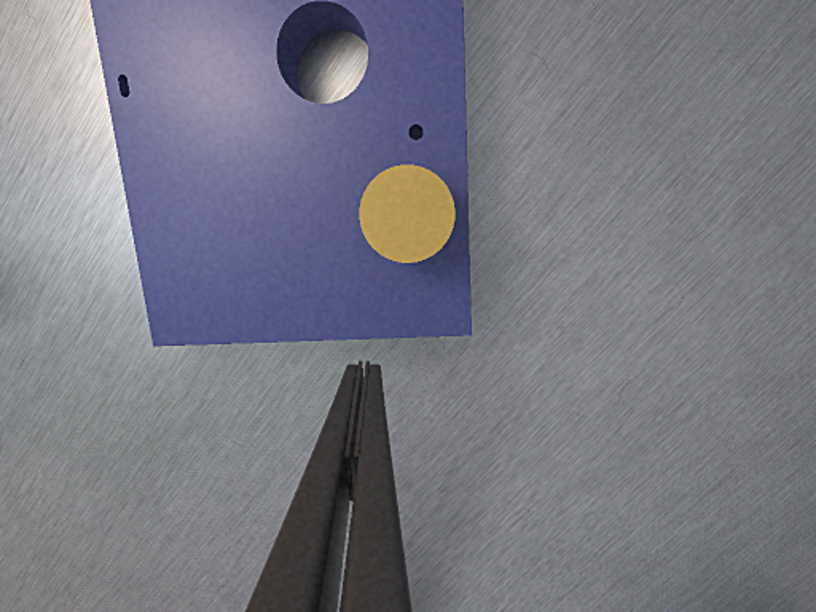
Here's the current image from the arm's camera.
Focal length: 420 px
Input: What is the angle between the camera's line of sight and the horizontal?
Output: 78 degrees
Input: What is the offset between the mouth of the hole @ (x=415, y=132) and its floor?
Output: 0.013 m
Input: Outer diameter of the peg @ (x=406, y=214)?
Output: 0.048 m
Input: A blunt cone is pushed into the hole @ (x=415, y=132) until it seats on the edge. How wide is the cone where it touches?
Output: 0.008 m
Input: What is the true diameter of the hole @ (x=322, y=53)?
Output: 0.050 m
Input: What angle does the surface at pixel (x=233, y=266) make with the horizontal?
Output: 0 degrees
